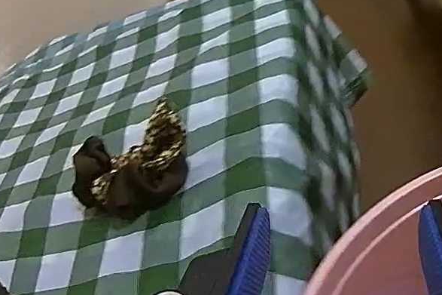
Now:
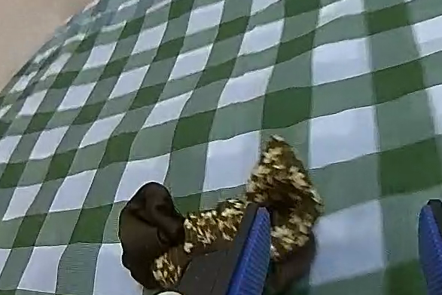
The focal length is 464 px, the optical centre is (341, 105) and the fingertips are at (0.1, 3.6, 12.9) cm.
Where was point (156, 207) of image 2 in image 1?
[96, 147]
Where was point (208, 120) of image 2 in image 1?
[125, 116]
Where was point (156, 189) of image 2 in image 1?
[94, 139]
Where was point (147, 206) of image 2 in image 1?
[90, 148]
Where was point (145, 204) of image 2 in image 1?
[89, 147]
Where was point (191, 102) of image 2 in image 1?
[114, 109]
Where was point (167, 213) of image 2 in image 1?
[101, 150]
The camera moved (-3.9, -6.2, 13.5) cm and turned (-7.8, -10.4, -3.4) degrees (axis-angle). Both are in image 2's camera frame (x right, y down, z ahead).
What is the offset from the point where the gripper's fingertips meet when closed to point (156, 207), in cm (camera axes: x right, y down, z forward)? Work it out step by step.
Match in image 1: (96, 147)
Lens distortion: noticeable, but triangulation still works here
Corrected for the turn = (96, 147) rotated by (7.8, 10.4, 3.4) degrees = (195, 72)
Disparity in y = 72 - 207 = -135 px
Pixels from centre = 72 - 105 = -33 px
Depth = (focal length · move down - pixels from centre · move ahead) / disparity = (464 · (-6.2) - (-33) · 13.5) / (-135) = (-2876.8 - (-445.5)) / (-135) = -2431.3 / (-135) = 18.0 cm
Right of the camera ≈ -7.7 cm
Down from the camera ≈ 4.3 cm
Offset = (right, down, depth) - fingertips = (-7.7, 4.3, 18.0) - (0.1, 3.6, 12.9) = (-7.8, 0.7, 5.1) cm
Would closing now pinch that exact spot? no
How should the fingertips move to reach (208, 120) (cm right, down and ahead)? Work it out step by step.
Match in image 1: (125, 116)
Lens distortion: noticeable, but triangulation still works here
Corrected for the turn = (125, 116) rotated by (7.8, 10.4, 3.4) degrees = (221, 44)
Disparity in y = 44 - 120 = -76 px
Pixels from centre = 44 - 105 = -61 px
Depth = (focal length · move down - pixels from centre · move ahead) / disparity = (464 · (-6.2) - (-61) · 13.5) / (-76) = (-2876.8 - (-823.5)) / (-76) = -2053.3 / (-76) = 27.0 cm
Right of the camera ≈ -8.0 cm
Down from the camera ≈ 0.9 cm
Offset = (right, down, depth) - fingertips = (-8.0, 0.9, 27.0) - (0.1, 3.6, 12.9) = (-8.1, -2.7, 14.1) cm
Would closing now pinch that exact spot? no
